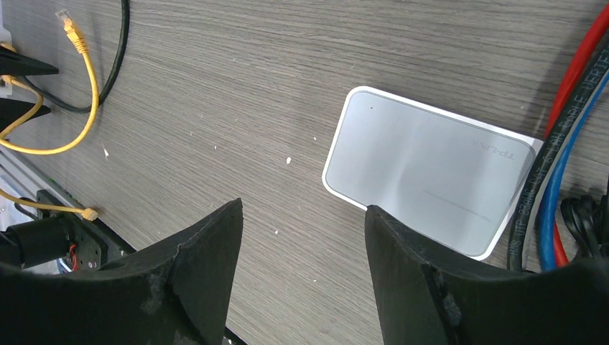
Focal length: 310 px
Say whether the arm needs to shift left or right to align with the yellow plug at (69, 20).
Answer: left
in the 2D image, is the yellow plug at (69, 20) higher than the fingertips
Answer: yes
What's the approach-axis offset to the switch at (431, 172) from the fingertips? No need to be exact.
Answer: 25 mm
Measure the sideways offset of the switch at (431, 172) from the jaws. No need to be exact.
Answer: 70 mm right
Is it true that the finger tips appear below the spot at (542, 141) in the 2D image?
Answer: yes
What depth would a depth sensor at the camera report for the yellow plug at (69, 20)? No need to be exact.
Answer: 376 mm
